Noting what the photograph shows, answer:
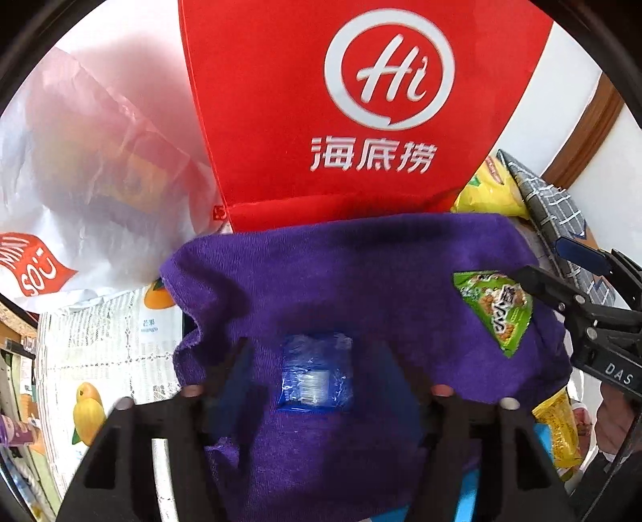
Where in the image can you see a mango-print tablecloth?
(104, 361)

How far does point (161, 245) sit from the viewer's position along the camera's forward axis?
16.1 centimetres

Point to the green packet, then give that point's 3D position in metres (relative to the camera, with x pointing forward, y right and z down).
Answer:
(498,309), at (0.165, 0.153, 0.026)

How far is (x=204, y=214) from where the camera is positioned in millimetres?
200

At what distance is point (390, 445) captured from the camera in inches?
5.55

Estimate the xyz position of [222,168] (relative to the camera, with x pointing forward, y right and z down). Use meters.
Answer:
(0.140, -0.060, -0.071)

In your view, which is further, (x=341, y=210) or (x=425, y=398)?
(x=341, y=210)

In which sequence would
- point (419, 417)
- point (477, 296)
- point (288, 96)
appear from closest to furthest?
1. point (419, 417)
2. point (288, 96)
3. point (477, 296)

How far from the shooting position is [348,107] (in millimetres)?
119

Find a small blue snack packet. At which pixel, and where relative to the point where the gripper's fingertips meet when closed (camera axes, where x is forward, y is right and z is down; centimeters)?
[316, 372], offset (1.9, 0.0, 2.5)

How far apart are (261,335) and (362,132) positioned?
0.157 m

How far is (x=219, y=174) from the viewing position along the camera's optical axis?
14.3cm

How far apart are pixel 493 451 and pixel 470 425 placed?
0.047 feet

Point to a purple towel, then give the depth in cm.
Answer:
(361, 273), 20.2 cm

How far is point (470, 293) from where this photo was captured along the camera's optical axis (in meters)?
0.188

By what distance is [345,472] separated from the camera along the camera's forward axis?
13.0 cm

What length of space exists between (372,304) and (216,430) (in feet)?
0.497

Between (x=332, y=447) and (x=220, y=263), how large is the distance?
0.509 ft

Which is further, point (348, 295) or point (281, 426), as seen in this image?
point (348, 295)

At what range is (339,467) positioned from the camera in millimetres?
132

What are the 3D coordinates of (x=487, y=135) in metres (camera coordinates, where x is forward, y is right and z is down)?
(0.137, 0.137, -0.115)

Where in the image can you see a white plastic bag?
(88, 169)
